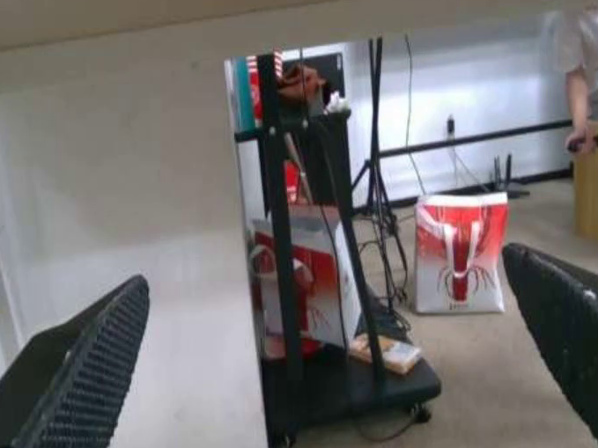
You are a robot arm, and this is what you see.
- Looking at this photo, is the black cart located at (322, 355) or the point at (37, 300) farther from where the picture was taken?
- the black cart located at (322, 355)
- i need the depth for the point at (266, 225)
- 112.0 centimeters
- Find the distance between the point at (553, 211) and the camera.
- 248.0 centimeters
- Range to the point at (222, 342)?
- 86.6 centimeters
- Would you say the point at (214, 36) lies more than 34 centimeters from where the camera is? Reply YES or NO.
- YES
